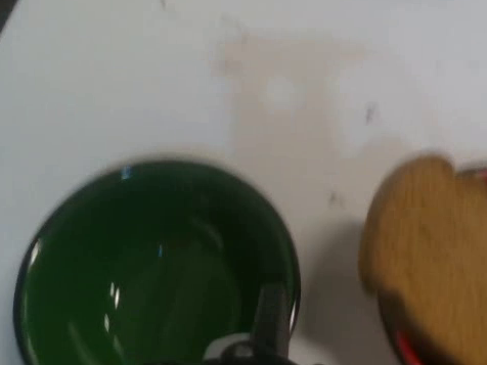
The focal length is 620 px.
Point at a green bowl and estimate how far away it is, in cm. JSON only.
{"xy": [148, 267], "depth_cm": 40.1}
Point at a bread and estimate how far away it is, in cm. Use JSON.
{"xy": [460, 270], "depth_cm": 34.9}
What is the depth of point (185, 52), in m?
0.476
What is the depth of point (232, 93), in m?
0.463
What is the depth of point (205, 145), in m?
0.445
